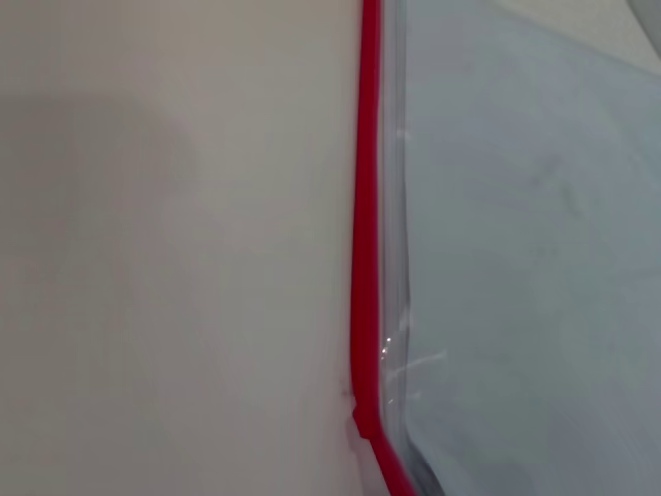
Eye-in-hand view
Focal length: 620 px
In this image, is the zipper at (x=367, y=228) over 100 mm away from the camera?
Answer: yes
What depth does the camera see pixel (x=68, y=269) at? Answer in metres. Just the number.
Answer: 0.197
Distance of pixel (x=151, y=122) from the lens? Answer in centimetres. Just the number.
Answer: 23.0
